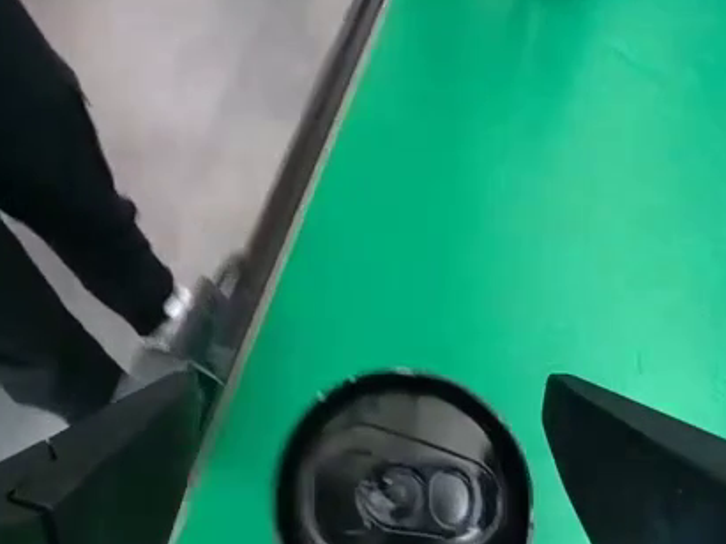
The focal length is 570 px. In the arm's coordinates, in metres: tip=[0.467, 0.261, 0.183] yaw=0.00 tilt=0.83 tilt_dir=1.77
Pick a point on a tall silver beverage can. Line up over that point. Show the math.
Tall silver beverage can: at (407, 493)
Spot straight below the gripper: (386, 416)
Error right in the image ≈ 0.003 m
Error up in the image ≈ -0.016 m
Image right, in the arm's axes = (cos(yaw), sin(yaw)) = (cos(0.00), sin(0.00)) = (1.000, 0.000)
Image up, in the arm's axes = (-sin(yaw), cos(yaw)) = (0.000, 1.000)
Move = error right * image right + error up * image up = 0.003 * (1.000, 0.000) + (-0.016) * (0.000, 1.000) = (0.003, -0.016) m
Goal = tip + move = (0.467, 0.261) + (0.003, -0.016) = (0.470, 0.245) m
Distance to move = sqrt(0.003^2 + (-0.016)^2) = 0.016 m
Lined up to begin with (within 0.02 m)? 0.016 < 0.02, so yes
